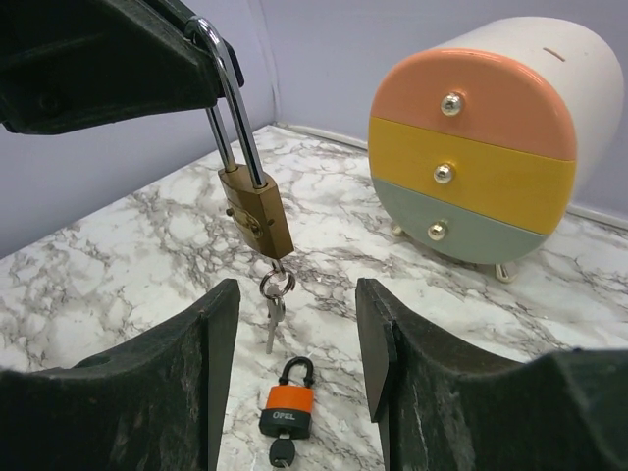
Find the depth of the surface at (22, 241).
approximately 0.677 metres
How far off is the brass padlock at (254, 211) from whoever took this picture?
approximately 0.124 metres
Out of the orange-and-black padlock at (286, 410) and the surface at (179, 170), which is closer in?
the orange-and-black padlock at (286, 410)
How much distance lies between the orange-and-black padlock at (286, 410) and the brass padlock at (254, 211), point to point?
approximately 0.274 metres
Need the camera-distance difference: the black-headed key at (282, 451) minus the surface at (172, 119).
approximately -0.462 metres
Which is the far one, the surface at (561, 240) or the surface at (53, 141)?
the surface at (53, 141)
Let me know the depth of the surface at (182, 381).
approximately 0.080 metres
